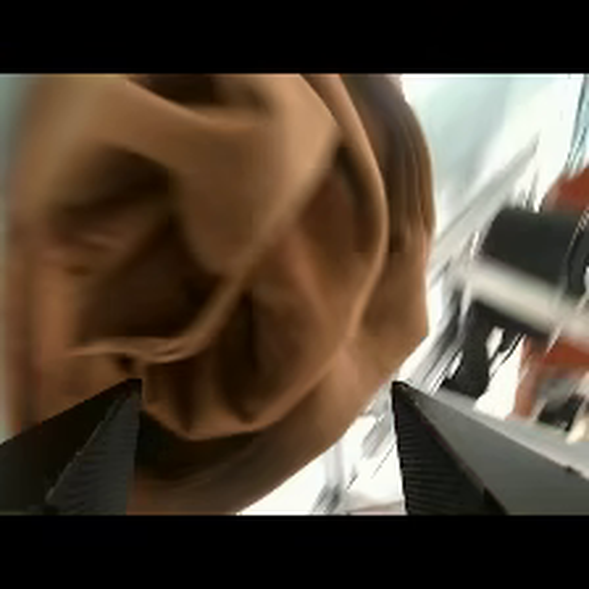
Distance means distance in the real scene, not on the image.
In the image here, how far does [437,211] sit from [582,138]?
1.676 ft

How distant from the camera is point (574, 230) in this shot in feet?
1.729

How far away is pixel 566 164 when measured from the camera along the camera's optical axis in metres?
0.852

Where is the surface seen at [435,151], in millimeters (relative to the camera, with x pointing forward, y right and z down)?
(454, 116, -110)

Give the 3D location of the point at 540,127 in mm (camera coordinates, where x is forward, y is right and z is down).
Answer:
(688, 290, -193)

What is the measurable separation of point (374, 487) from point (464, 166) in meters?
0.280

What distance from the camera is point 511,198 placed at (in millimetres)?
615

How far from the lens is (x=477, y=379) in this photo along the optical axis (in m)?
0.625

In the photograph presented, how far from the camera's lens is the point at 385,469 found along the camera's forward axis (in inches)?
21.78

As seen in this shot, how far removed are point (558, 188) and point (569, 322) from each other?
16.97 inches

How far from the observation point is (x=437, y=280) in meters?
0.517

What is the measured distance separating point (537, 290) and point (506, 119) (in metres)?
0.172

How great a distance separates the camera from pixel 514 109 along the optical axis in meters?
0.590

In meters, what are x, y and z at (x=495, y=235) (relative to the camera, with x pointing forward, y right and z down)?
(0.569, 0.199, -0.062)

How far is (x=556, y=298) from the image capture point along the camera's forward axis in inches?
19.87

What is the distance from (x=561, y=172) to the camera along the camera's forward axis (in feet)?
2.743

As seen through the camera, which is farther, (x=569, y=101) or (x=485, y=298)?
(x=569, y=101)

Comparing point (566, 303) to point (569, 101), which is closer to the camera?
point (566, 303)

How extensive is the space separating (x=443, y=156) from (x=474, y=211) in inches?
4.12
